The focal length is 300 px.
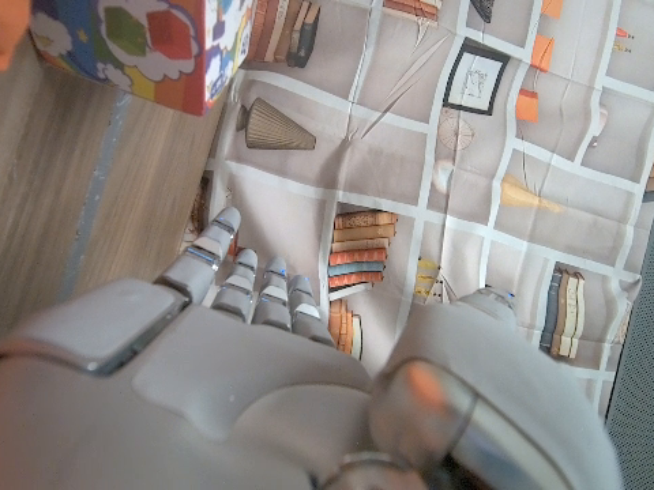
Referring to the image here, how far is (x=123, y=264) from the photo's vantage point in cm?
29.4

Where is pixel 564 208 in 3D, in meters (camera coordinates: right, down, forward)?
(0.454, -0.063, 0.624)

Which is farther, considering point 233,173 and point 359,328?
point 359,328

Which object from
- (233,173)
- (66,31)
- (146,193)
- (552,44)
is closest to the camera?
(66,31)

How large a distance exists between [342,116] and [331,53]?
9.6 cm

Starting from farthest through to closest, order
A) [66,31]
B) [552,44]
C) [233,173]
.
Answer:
[552,44] → [233,173] → [66,31]

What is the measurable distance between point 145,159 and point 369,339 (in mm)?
432

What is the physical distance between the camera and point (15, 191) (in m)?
0.152

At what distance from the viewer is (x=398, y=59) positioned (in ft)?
1.831

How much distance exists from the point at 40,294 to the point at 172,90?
0.519ft

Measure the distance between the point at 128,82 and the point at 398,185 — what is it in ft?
1.479

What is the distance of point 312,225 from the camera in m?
0.534

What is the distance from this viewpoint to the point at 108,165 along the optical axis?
22.7cm

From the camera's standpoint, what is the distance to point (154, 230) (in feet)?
1.142

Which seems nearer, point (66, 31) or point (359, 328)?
point (66, 31)

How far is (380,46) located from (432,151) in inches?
7.55

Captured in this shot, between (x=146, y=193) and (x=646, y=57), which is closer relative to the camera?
(x=146, y=193)

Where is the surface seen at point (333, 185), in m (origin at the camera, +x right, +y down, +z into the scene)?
(0.009, -0.095, 0.538)

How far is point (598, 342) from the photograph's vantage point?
634mm

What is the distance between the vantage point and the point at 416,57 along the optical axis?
56.3cm

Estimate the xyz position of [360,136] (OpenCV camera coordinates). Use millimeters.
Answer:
(57, -176, 549)

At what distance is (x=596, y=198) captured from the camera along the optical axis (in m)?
0.638

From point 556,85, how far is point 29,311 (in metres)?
0.828
